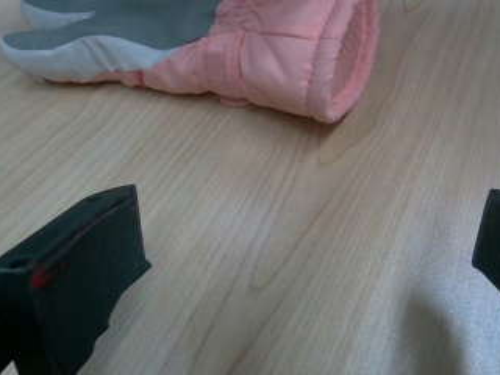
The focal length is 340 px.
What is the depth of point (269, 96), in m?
0.14
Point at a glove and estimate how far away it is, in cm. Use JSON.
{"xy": [280, 53], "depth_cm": 13.3}
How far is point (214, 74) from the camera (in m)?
0.15
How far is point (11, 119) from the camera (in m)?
0.18
